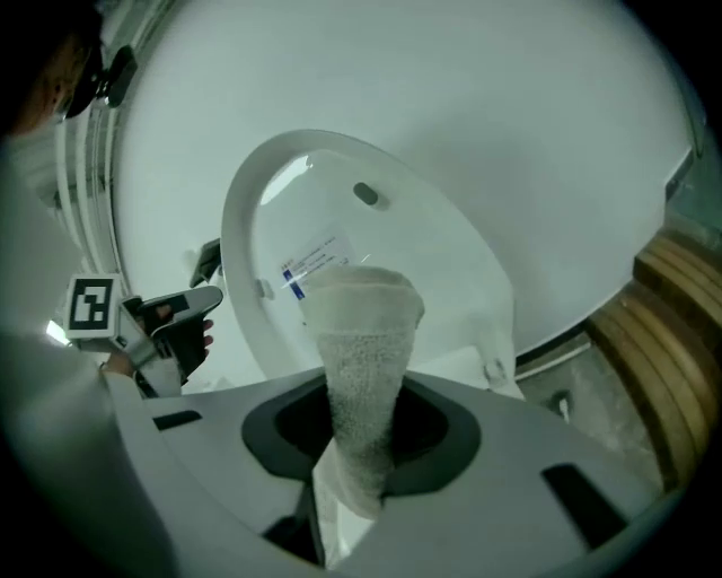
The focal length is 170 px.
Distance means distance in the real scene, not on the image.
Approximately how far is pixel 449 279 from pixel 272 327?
1.141 ft

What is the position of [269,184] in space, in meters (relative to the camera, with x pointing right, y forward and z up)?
(-0.159, 0.246, 0.176)

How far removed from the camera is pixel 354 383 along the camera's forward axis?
0.244 feet

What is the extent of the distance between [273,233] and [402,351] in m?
0.289

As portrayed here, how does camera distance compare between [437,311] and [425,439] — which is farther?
[437,311]

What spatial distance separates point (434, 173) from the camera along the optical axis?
0.215 m

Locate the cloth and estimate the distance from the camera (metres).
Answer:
[361, 374], 0.074 metres

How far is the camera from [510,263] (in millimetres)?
227

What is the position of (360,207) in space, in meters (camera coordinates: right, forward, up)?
(-0.003, 0.219, 0.109)

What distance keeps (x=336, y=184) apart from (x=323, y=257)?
0.110m

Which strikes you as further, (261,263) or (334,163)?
(261,263)

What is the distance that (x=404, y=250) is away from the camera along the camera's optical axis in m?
0.222

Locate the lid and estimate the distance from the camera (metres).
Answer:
[340, 238], 0.242 metres

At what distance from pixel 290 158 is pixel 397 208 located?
189 mm

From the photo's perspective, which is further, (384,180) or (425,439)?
(384,180)

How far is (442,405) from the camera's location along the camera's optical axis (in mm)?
60

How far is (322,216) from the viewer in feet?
0.783

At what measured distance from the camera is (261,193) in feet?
0.837

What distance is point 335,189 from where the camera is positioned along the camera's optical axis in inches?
8.67
